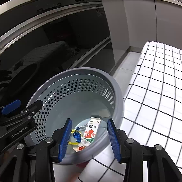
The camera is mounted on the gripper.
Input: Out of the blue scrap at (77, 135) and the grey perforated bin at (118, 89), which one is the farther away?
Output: the blue scrap
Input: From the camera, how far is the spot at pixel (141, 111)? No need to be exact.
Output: ~7 inches
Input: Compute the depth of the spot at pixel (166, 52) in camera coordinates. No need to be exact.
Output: ~12 inches
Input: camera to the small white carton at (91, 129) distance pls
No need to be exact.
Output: ~16 inches
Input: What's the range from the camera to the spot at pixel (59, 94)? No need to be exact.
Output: ~14 inches
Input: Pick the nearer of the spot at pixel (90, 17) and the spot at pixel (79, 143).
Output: the spot at pixel (79, 143)
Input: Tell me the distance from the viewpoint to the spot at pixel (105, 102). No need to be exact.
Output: ~12 inches
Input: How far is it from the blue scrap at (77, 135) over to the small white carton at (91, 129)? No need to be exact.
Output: ~3 inches
